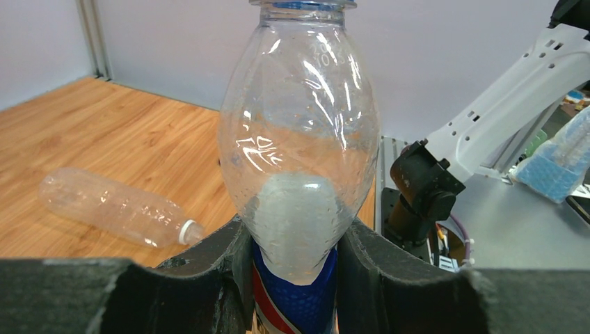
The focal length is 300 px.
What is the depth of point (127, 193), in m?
0.369
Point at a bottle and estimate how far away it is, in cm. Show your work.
Pixel: (87, 197)
Edge pixels: (113, 233), (129, 186)
Apparent span = sqrt((129 - 113)^2 + (233 - 186)^2) = 50 px
Physical span ≈ 5.9 cm
Distance from the camera = focal length * physical span / apparent span = 300 * 5.9 / 50 = 35.4 cm
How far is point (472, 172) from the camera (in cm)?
38.0
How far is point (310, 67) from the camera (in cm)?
7.8
